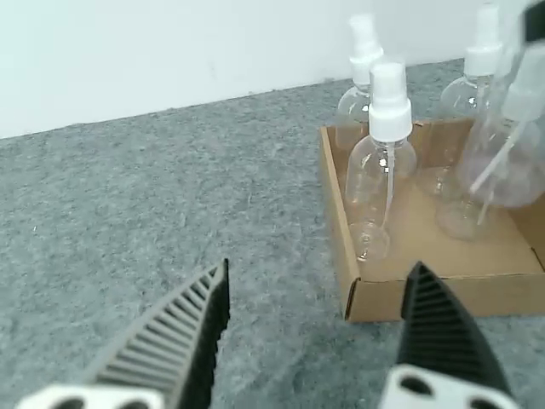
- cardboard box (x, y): (340, 223)
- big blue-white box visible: NO.
